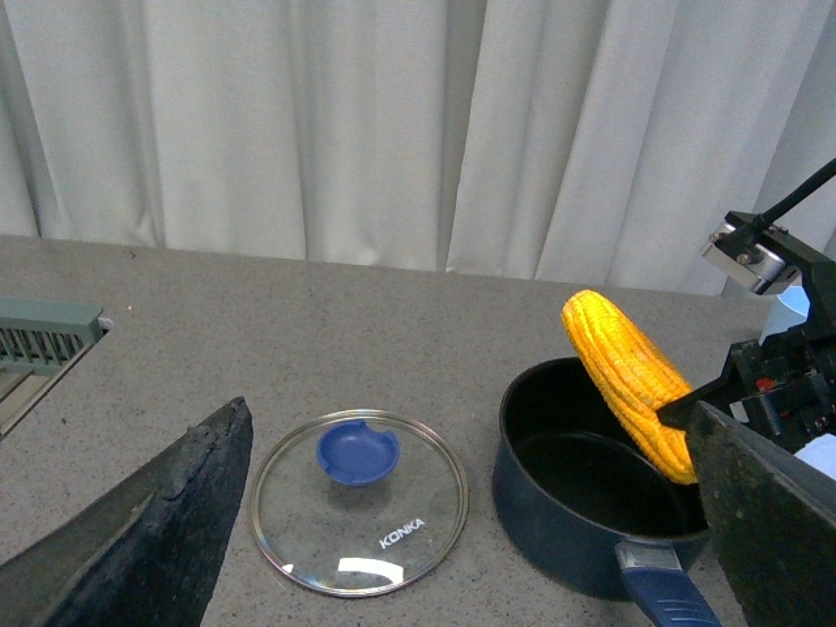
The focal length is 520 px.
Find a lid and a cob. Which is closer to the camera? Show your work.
Lid: pixel (358, 506), depth ≈ 40.2 cm
Cob: pixel (636, 379), depth ≈ 34.0 cm
Compare the depths: 34.0 < 40.2
Closer to the camera: cob
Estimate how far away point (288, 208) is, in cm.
69.1
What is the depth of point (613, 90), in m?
0.569
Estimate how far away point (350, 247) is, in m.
0.724
